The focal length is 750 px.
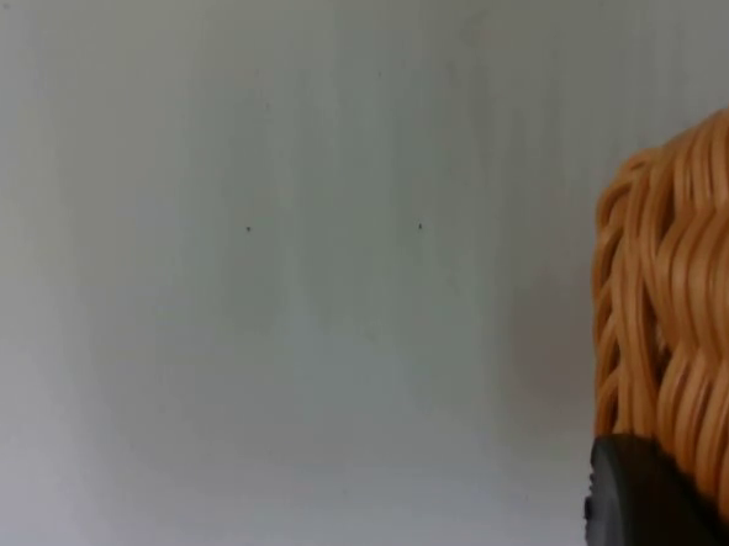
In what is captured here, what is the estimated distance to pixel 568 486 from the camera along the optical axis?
27.1 centimetres

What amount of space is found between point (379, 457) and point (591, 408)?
0.086m

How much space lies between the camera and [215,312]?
210mm

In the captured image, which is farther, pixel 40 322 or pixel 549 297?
pixel 549 297

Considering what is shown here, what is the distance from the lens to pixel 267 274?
215 millimetres

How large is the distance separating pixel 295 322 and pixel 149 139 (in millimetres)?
64

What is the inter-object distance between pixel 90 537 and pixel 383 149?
0.134 meters

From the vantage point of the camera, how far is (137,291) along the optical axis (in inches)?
7.88

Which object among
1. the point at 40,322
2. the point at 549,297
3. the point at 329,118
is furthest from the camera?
the point at 549,297

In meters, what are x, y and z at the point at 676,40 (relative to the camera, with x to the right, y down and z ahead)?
(0.110, -0.082, 0.269)

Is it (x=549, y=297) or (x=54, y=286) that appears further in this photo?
(x=549, y=297)

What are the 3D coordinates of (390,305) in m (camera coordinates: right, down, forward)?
(0.008, 0.010, 0.233)

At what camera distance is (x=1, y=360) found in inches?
7.40

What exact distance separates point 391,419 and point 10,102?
138mm

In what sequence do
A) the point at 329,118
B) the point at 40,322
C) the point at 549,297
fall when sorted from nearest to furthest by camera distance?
the point at 40,322 < the point at 329,118 < the point at 549,297

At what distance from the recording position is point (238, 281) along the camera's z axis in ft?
0.694

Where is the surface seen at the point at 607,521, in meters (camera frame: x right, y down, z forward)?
(0.037, 0.038, 0.115)

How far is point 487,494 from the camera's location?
0.256 m

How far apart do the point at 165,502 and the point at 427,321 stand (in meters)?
0.093

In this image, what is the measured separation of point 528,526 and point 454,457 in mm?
43

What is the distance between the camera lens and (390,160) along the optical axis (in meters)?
0.228

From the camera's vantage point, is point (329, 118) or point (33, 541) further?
point (329, 118)

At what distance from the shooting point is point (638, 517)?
11.5 cm
